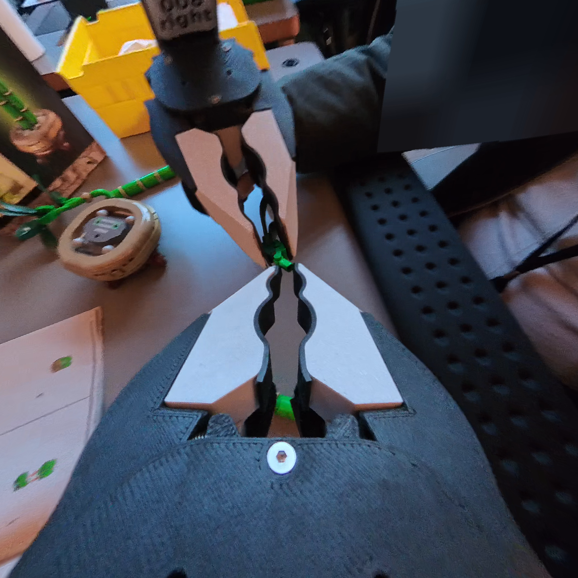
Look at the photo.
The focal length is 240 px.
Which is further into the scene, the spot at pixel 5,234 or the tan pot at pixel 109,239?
The more distant is the spot at pixel 5,234.
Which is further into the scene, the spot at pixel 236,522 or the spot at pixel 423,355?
The more distant is the spot at pixel 423,355.
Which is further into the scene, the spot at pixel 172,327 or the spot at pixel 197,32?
The more distant is the spot at pixel 172,327.
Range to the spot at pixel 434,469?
Maybe 5.2 centimeters.
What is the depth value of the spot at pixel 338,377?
About 7.1 centimeters from the camera.
